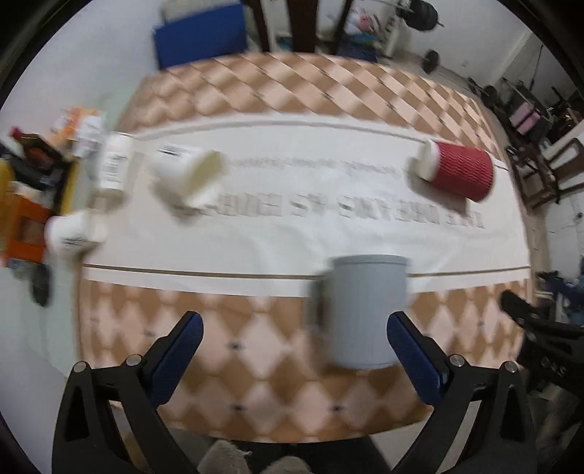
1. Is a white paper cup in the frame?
Yes.
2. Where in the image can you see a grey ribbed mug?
(365, 310)
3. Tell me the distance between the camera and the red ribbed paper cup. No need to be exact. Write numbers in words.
Twenty-five centimetres.
